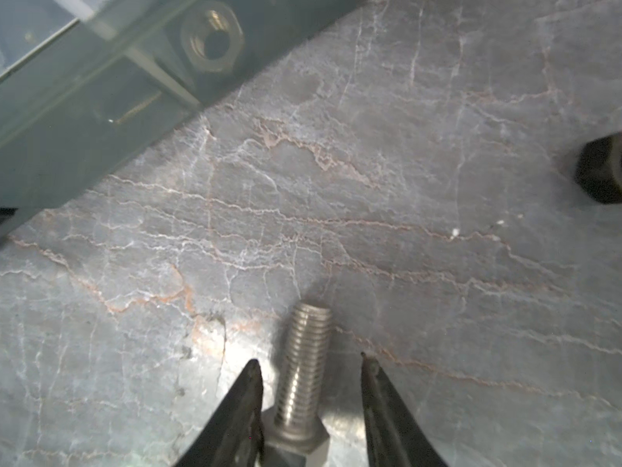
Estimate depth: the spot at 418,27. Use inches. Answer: Around 3.8 in
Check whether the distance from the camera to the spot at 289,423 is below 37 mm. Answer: No
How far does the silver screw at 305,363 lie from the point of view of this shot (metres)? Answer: Around 0.091 m
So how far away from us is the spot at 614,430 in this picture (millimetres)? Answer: Around 92 mm
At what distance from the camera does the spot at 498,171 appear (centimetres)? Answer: Around 9.4 cm
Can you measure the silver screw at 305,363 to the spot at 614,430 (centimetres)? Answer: Around 10.8 cm
